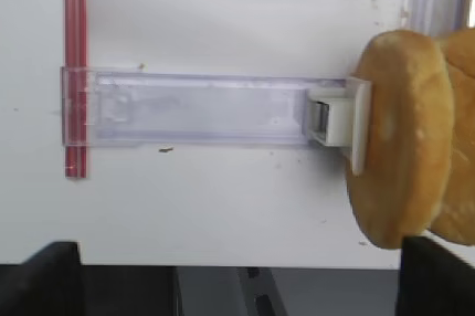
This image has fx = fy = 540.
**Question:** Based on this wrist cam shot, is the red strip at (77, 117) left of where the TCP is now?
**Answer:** yes

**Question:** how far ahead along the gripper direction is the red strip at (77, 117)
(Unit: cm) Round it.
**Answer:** 15 cm

